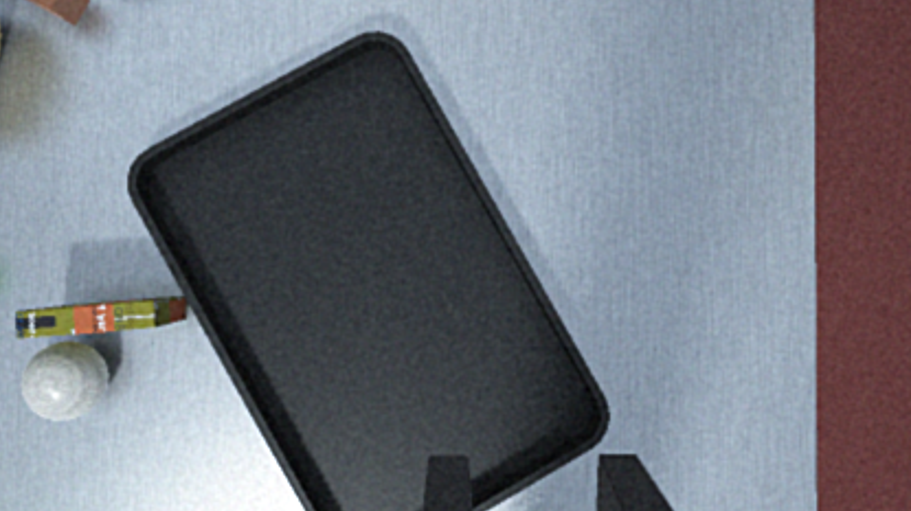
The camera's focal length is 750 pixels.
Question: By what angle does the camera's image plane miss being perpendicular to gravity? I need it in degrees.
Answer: 3 deg.

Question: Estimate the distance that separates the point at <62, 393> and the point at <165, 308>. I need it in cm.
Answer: 7.0 centimetres.

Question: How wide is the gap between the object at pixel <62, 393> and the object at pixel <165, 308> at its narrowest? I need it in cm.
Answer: 0.6 centimetres.

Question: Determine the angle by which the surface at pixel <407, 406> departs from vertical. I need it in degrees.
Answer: 90 deg.

